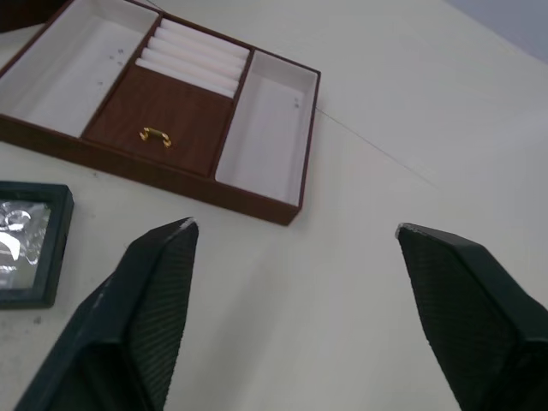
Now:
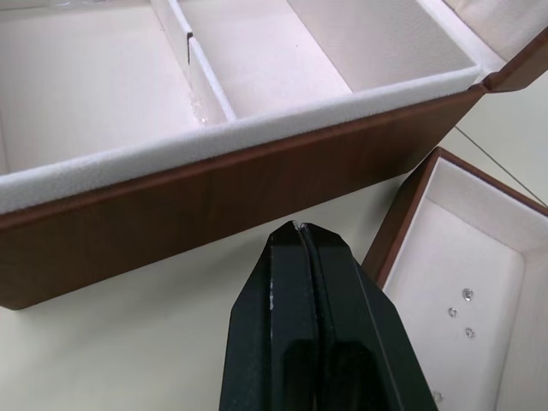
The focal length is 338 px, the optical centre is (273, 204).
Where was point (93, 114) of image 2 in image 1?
out of view
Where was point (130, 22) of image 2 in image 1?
out of view
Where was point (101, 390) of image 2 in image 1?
out of view
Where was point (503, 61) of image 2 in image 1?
out of view
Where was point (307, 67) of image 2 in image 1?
out of view
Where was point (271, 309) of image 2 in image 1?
on the gripper
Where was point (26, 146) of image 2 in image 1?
out of view
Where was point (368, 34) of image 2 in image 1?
out of view
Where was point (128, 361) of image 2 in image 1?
out of view
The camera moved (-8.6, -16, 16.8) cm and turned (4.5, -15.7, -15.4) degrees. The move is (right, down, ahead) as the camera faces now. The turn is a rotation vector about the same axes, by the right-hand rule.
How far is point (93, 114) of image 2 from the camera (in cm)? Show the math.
Same point in image 1: out of view, so can't triangulate
Depth by eye ~ 15.2 cm
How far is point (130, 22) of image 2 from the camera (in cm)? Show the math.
Same point in image 1: out of view, so can't triangulate
Depth by eye ~ 17.7 cm
